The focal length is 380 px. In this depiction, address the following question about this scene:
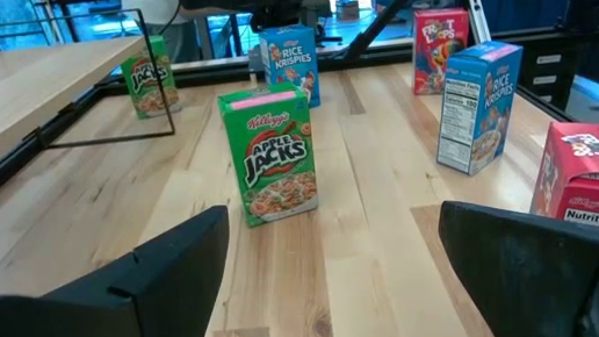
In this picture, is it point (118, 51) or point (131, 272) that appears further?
point (118, 51)

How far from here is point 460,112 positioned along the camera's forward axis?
1.232ft

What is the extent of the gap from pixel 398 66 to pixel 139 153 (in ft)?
1.63

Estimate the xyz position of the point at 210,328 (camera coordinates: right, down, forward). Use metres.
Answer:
(-0.065, 0.116, 0.276)

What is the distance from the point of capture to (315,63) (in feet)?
1.85

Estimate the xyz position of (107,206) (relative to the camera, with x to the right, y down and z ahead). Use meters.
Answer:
(-0.217, 0.042, 0.423)

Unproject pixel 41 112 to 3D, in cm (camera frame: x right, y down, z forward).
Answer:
(-19.6, -4.3, 28.0)

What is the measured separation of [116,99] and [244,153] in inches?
21.05

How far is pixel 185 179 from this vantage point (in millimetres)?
454

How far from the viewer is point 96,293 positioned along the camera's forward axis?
0.06 metres

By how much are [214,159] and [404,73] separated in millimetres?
402

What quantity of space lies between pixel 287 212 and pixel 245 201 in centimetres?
4.5

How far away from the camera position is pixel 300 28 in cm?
53.7

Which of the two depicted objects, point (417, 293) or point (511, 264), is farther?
point (417, 293)

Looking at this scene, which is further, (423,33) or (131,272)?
(423,33)

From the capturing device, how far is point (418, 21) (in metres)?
0.54

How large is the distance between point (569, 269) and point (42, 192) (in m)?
0.54

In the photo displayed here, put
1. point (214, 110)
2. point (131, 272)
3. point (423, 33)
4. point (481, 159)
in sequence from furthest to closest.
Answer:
point (214, 110) → point (423, 33) → point (481, 159) → point (131, 272)

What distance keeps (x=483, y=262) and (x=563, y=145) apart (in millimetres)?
194

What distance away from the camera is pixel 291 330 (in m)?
0.27

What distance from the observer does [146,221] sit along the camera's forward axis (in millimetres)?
392

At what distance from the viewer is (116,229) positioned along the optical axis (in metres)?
0.38

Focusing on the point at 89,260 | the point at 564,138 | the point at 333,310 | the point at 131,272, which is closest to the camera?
the point at 131,272
